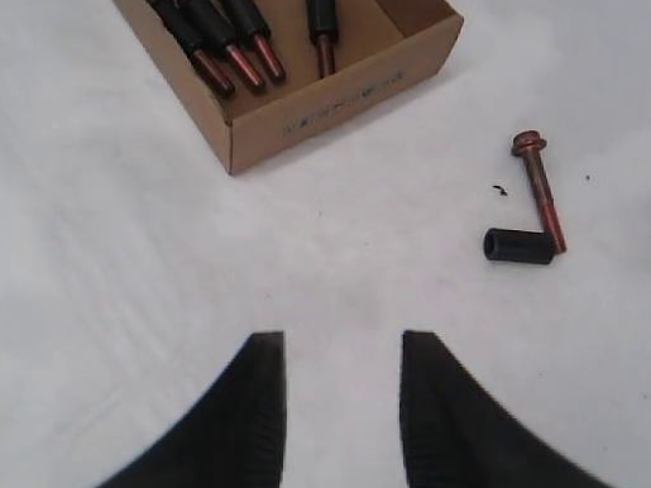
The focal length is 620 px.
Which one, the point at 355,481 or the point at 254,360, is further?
the point at 355,481

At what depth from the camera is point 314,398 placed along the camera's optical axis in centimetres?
30.2

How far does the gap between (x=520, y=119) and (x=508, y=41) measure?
6.0 centimetres

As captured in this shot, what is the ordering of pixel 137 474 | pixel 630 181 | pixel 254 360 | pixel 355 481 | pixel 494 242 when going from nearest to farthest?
pixel 137 474 → pixel 254 360 → pixel 355 481 → pixel 494 242 → pixel 630 181

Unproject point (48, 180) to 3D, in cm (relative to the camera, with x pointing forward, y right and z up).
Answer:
(32.1, -14.1, 3.3)

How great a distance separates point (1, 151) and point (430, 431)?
0.302m

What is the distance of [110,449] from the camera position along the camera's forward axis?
28.1 centimetres

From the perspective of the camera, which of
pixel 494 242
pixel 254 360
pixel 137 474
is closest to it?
pixel 137 474

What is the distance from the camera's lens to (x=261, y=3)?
0.382 m

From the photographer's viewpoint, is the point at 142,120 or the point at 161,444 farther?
the point at 142,120

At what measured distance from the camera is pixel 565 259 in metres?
0.350

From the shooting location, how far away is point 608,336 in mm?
337

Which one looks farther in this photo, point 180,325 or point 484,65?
point 484,65

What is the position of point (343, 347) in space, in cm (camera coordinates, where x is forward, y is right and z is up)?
(31.3, 0.9, -5.1)

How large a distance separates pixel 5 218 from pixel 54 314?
0.056m

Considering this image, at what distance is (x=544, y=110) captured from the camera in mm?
387

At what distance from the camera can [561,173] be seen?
372 millimetres

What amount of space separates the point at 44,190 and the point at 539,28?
321 mm

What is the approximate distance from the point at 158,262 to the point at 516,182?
207 mm

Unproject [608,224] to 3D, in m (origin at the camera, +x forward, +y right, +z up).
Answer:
(0.363, 0.165, 0.012)

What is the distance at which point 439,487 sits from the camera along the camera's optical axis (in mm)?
88

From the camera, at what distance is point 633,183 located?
37.6 cm

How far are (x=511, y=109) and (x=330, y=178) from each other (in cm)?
12.8
